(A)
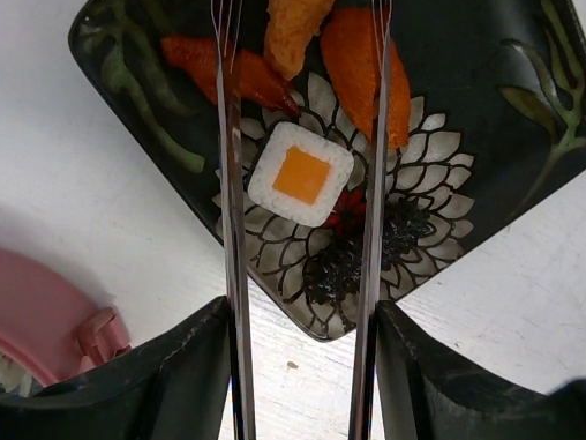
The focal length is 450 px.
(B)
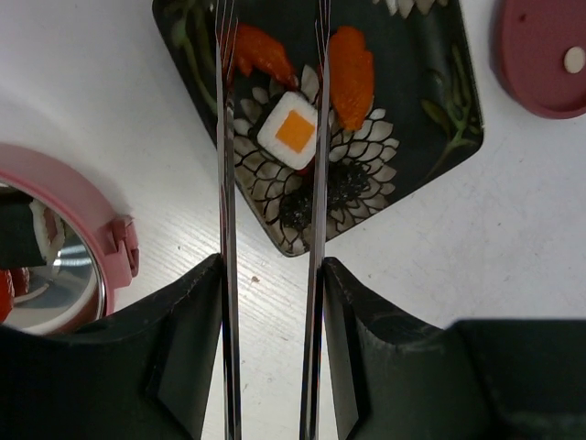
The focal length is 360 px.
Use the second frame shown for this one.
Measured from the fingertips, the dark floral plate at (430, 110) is eight inches away.
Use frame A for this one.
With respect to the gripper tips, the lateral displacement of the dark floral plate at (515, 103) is four inches to the right.
